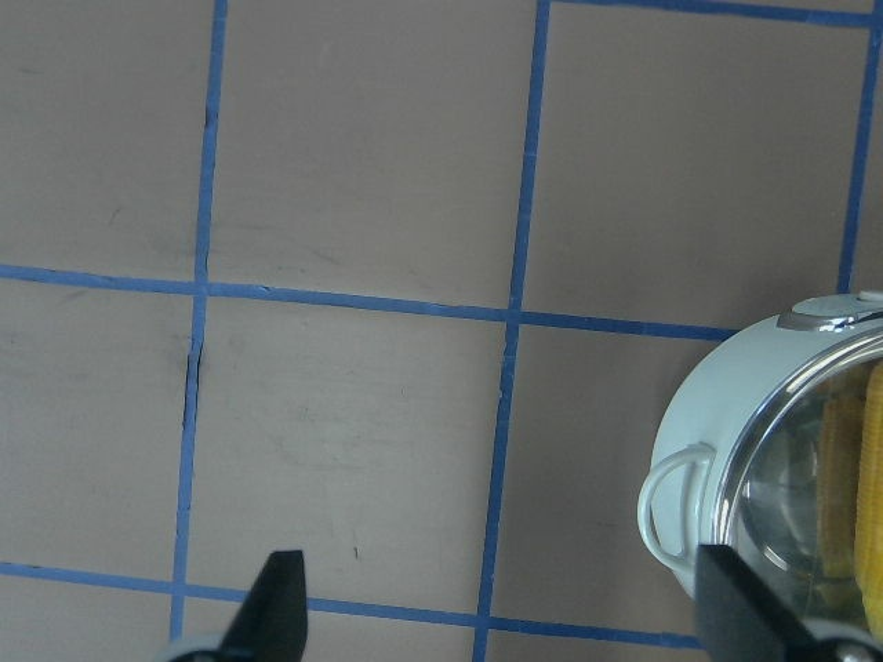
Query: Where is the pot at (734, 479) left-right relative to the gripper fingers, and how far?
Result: 14.6 centimeters to the right
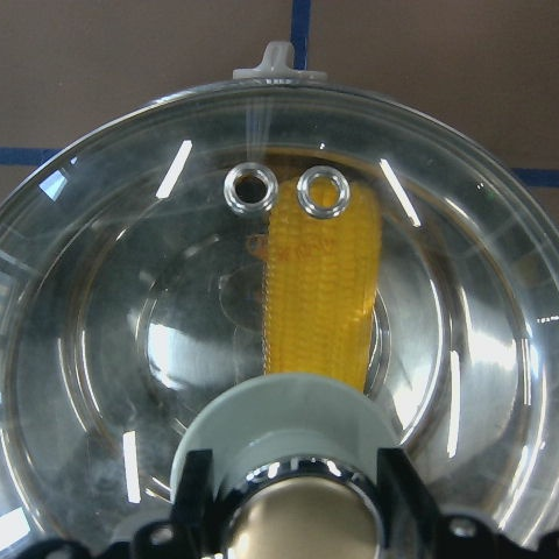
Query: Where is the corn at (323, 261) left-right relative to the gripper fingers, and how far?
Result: 1.7 centimeters to the right
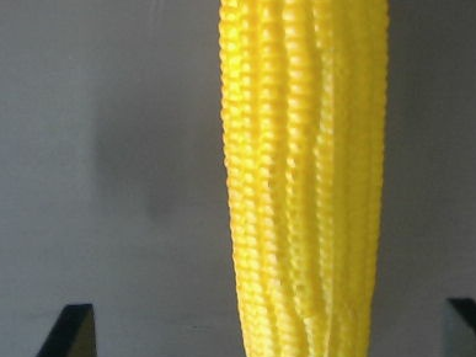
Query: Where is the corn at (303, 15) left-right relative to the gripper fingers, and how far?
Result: 1.1 centimeters to the right
